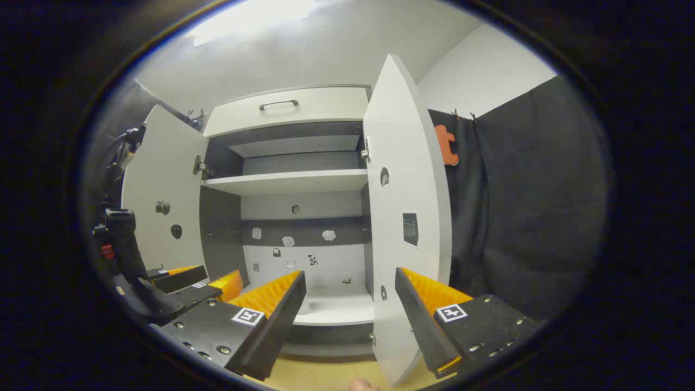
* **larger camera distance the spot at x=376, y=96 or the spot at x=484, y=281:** spot at x=484, y=281
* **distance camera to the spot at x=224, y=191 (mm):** 500
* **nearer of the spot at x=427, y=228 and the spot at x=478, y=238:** spot at x=427, y=228
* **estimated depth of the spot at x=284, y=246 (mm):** 625
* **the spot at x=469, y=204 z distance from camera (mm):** 751
